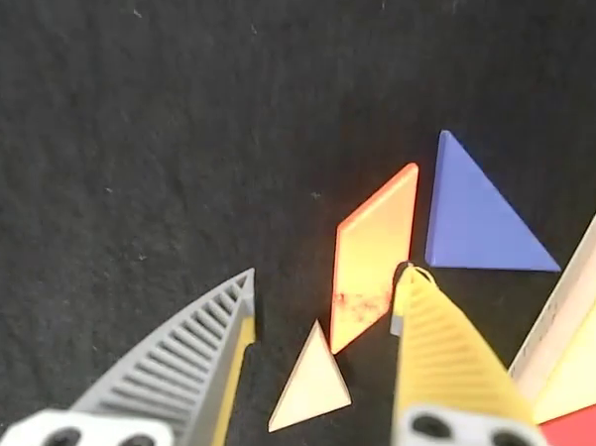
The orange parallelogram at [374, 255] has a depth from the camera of 16.4 centimetres.
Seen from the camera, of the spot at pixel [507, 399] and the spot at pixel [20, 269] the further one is the spot at pixel [20, 269].
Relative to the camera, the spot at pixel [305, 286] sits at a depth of 17.0 centimetres.
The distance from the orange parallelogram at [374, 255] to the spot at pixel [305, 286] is 2.8 centimetres.
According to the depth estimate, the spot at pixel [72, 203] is 15.8 centimetres from the camera.
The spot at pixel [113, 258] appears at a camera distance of 16.4 centimetres.
